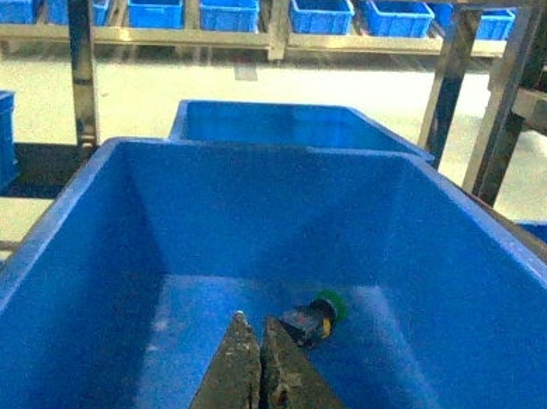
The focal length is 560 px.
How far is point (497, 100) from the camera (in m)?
0.955
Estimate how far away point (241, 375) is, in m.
0.081
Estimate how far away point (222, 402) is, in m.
0.075
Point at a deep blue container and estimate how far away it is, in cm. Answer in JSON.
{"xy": [204, 121], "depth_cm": 104.8}
